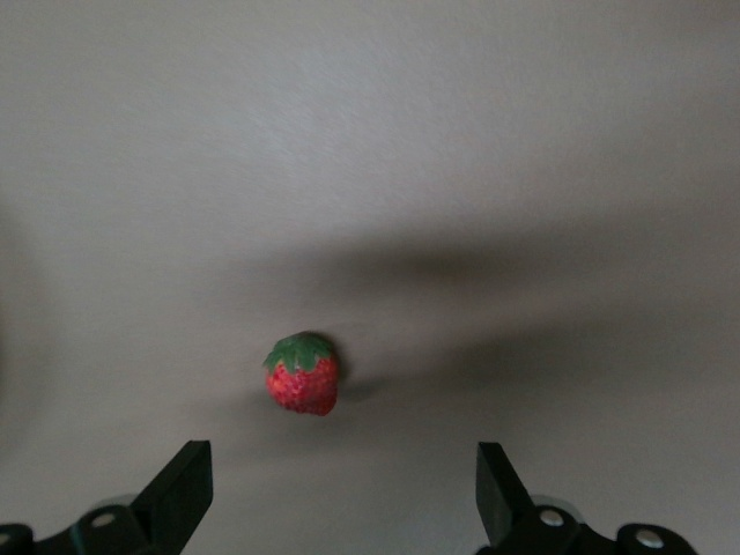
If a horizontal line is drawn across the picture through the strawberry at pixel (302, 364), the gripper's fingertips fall below it.
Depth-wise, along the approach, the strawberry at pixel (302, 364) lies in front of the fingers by 30 mm.
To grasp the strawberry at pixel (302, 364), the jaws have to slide left.
